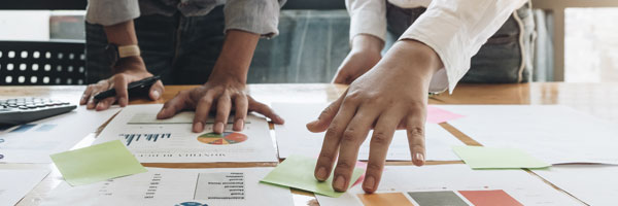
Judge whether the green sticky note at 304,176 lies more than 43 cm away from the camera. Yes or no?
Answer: yes
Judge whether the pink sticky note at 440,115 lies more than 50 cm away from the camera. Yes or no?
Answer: yes
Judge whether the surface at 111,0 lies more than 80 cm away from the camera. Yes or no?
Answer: yes
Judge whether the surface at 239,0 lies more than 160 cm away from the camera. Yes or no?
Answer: no
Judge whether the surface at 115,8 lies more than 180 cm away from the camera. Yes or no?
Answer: no
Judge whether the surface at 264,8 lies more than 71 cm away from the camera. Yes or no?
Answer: yes
